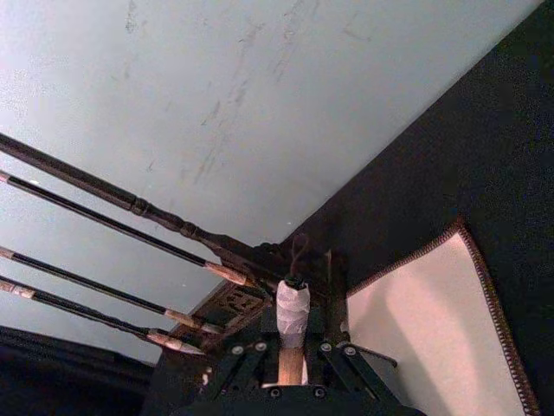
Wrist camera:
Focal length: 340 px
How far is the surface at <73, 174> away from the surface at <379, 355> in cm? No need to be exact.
25
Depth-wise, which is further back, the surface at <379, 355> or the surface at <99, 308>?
surface at <99, 308>
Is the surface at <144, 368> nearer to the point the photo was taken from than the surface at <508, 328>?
no
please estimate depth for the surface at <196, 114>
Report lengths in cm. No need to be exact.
38
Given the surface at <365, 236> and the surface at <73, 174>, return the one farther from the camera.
surface at <365, 236>
